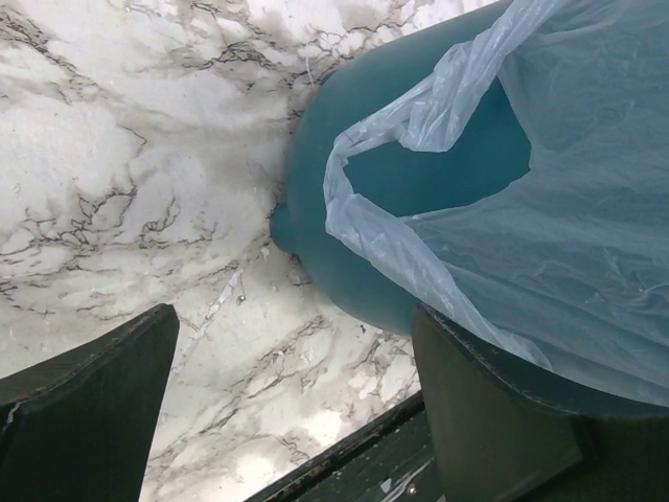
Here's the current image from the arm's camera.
Query: Depth reading at the spot at (179, 304)?
Result: 0.268 metres or so.
Query: Between the spot at (398, 166) and the spot at (151, 297), which is nearer the lens?
Result: The closer one is the spot at (398, 166).
Query: In this image, is the spot at (187, 135) over 0.1 metres away from the camera?
Result: Yes
Query: Which has the lower depth value, the spot at (198, 369) or the spot at (291, 343)?
Result: Closer: the spot at (198, 369)
Query: Judging from the image, how far is the spot at (291, 343) from the spot at (187, 135)?
Result: approx 0.166 metres
Query: Camera-to-spot at (302, 133) range?
Result: Its depth is about 0.290 metres.
Query: Let me check the distance from the spot at (179, 304) to the spot at (302, 133).
Result: Straight line: 0.132 metres.
